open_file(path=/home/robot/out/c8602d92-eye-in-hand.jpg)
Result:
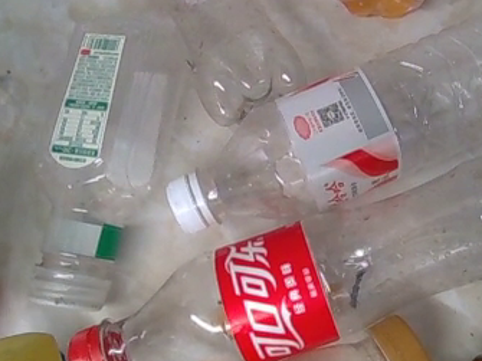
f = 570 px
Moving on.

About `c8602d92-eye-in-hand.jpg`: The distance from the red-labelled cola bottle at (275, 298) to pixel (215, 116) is twelve centimetres.
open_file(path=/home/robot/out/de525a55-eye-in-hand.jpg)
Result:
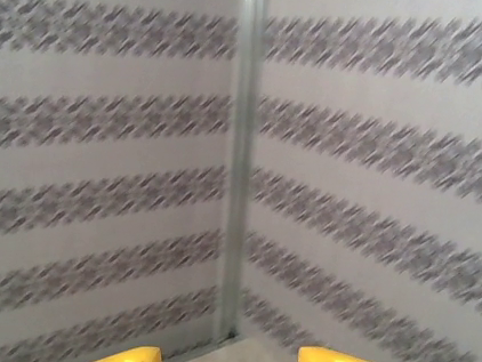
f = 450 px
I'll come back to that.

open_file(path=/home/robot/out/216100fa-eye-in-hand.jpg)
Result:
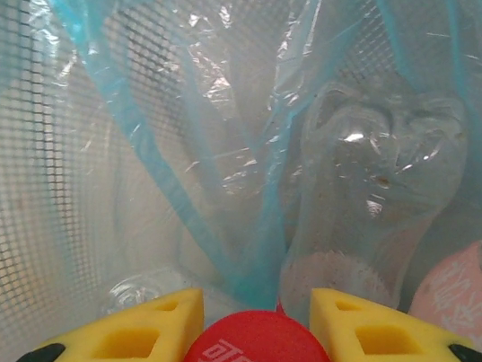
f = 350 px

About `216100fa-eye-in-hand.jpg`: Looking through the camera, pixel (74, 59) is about eleven centimetres away.
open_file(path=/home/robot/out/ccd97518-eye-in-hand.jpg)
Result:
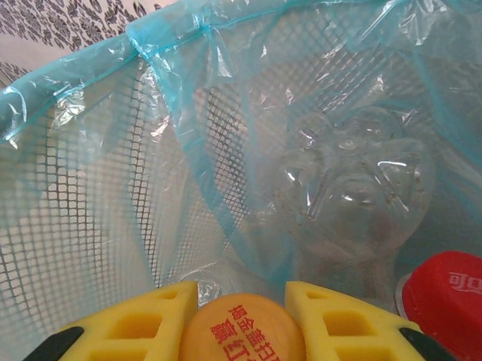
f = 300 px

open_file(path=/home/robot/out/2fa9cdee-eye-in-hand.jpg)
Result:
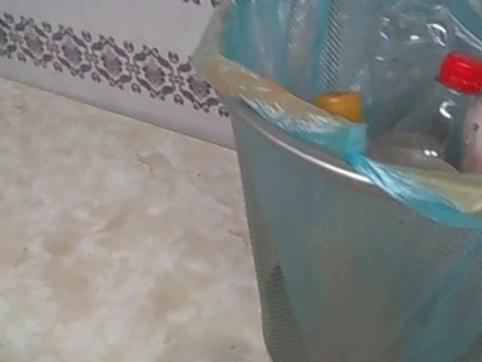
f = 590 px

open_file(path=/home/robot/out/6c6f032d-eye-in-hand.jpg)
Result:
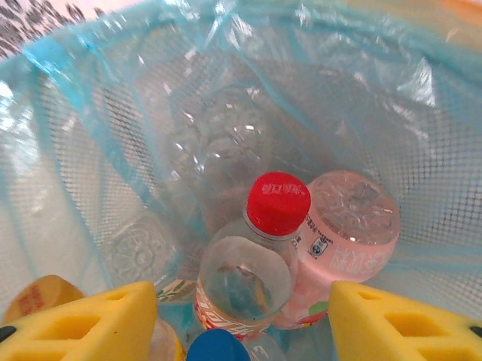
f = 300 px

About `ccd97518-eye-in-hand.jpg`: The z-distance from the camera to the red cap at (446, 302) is eight centimetres.
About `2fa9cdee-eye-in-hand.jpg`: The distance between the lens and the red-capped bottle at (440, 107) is thirty-eight centimetres.
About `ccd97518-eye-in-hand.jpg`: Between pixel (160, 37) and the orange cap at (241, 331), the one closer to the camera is the orange cap at (241, 331).
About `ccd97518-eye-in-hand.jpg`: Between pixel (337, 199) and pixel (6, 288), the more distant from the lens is pixel (337, 199).
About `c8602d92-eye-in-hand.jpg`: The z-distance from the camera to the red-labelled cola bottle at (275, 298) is twenty-six centimetres.
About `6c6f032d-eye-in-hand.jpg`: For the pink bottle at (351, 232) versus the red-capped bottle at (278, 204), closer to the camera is the red-capped bottle.
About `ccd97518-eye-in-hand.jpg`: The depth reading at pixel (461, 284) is eight centimetres.
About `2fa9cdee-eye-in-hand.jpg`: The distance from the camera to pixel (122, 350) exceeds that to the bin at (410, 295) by twenty centimetres.
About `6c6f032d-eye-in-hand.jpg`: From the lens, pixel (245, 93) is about seventeen centimetres away.
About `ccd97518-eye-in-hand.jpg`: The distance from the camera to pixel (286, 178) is fourteen centimetres.
